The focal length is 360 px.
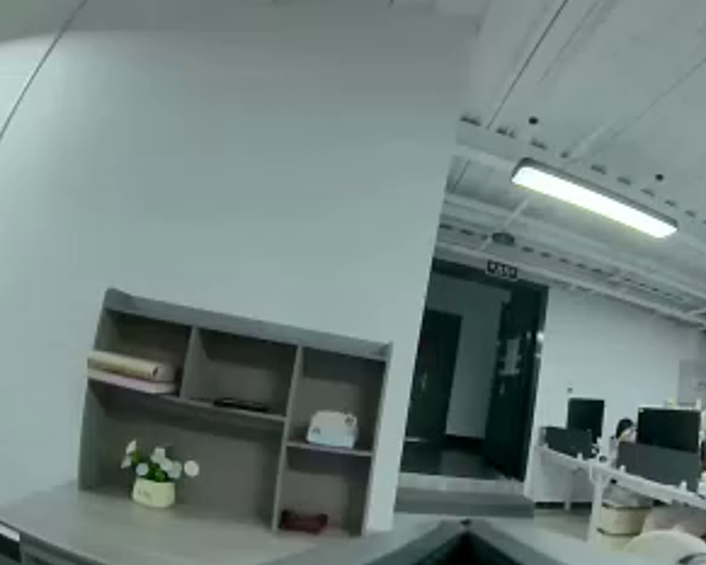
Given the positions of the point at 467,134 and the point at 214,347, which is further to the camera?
the point at 467,134

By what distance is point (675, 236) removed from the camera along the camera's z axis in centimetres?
247.6

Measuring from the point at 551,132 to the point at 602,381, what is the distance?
122.05 inches

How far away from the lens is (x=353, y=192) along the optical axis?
1.25 metres

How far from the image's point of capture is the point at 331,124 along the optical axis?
131.1 centimetres

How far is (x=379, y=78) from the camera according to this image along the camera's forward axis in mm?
1380

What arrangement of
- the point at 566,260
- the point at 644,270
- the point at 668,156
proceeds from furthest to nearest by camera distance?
the point at 566,260 → the point at 644,270 → the point at 668,156

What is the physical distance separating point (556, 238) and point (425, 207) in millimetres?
2318

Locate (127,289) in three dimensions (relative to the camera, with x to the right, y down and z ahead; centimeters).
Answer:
(-71.4, 0.4, 113.8)

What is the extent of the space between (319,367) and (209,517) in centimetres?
53.6

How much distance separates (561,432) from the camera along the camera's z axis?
9.567 ft

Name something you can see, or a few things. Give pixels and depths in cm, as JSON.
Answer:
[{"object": "desk", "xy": [154, 544], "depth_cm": 69.8}]

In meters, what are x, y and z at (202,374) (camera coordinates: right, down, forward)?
(-0.451, 0.257, 1.069)

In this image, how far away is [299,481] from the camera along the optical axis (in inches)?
39.42

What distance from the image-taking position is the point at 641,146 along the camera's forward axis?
1.83 metres

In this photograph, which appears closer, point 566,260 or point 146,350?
point 146,350

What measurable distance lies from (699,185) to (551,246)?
1558 mm

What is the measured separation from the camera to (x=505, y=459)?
350.4 cm
